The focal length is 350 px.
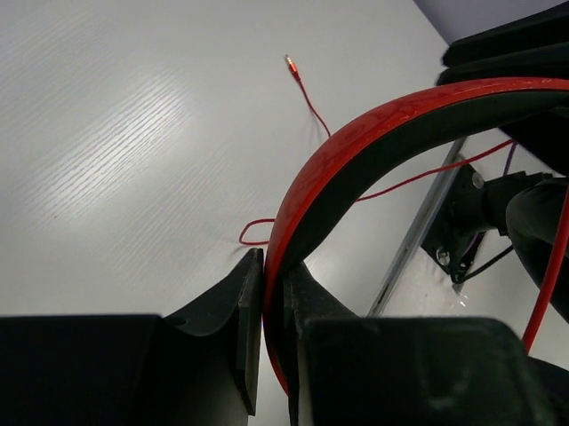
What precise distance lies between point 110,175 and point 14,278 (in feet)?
0.394

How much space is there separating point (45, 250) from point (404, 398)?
0.357 metres

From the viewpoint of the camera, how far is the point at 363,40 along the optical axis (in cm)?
53.9

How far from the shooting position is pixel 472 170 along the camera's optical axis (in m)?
0.589

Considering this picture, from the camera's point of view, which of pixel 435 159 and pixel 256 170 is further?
pixel 435 159

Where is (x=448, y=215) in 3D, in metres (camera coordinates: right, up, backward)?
(0.252, 0.004, -0.539)

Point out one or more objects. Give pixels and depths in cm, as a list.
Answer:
- red-and-black headband [356,142]: 10.1 cm

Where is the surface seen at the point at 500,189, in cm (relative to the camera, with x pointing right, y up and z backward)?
(28.4, 3.8, -45.8)

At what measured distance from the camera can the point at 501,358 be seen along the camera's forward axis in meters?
0.032

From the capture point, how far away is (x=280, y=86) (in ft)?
1.485

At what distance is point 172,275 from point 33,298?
0.117 metres

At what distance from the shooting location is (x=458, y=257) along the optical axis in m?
0.537

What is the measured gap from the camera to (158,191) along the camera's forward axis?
360 mm

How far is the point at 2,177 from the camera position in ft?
0.986

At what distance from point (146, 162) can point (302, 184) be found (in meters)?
0.295

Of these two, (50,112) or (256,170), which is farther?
(256,170)

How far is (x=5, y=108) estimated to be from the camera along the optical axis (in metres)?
0.311

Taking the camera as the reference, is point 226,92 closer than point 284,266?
No
